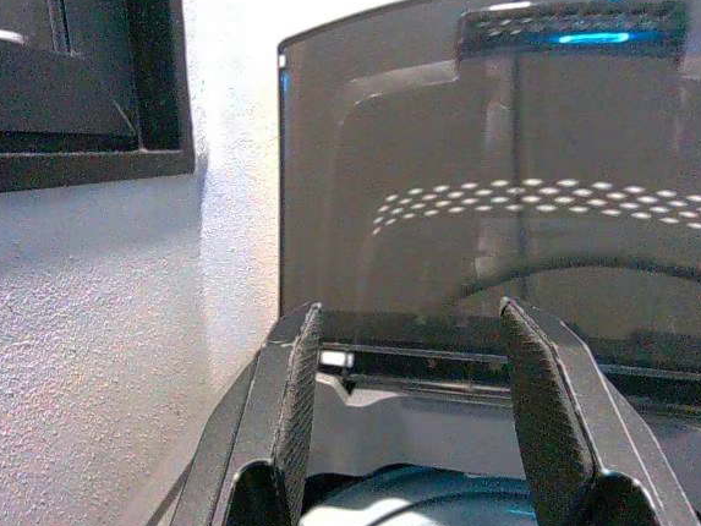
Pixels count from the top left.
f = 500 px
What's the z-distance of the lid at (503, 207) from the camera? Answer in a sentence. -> From the lens, the lid at (503, 207) is about 0.40m away.
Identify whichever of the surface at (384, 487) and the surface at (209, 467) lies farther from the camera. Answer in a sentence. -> Depth comparison of the surface at (384, 487) and the surface at (209, 467): the farther is the surface at (384, 487).
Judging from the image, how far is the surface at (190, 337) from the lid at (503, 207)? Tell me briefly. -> Straight-line distance, the surface at (190, 337) to the lid at (503, 207): 0.42m.
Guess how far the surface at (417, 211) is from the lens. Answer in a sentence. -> In this image, the depth of the surface at (417, 211) is roughly 0.41m.
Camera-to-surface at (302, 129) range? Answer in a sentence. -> The surface at (302, 129) lies at roughly 0.41m from the camera.
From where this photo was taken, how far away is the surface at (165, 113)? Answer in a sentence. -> The surface at (165, 113) is at a depth of 0.53m.
